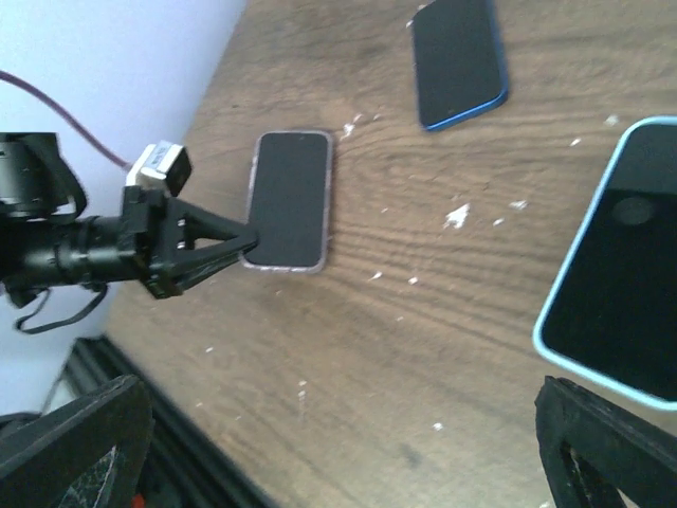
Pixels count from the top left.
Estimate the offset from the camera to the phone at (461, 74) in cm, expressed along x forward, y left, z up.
(33.4, -10.2, 14.6)
